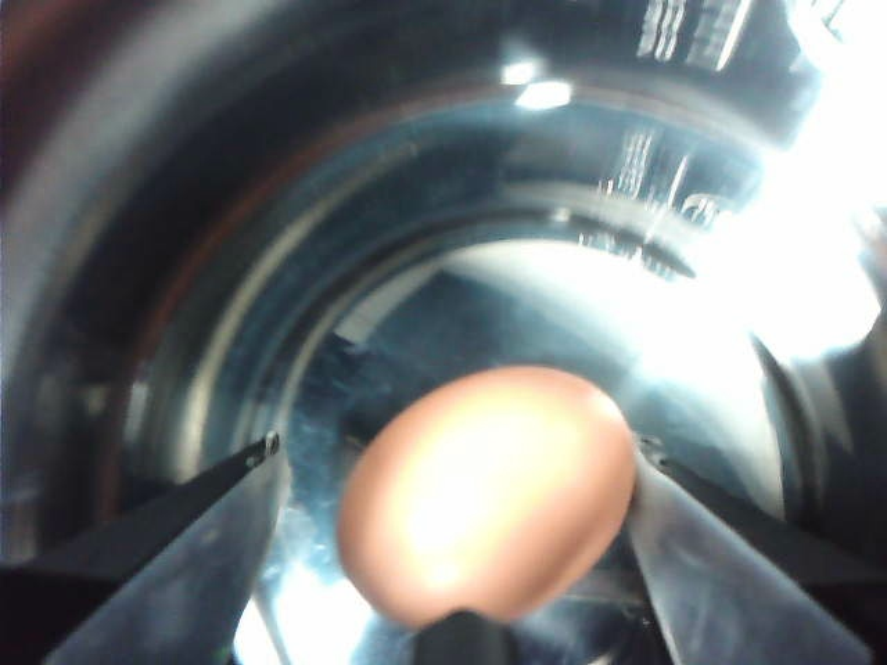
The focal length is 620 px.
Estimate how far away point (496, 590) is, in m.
0.094
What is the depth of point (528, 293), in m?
0.179
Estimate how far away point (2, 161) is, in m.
0.109
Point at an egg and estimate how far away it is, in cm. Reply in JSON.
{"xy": [487, 492], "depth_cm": 9.8}
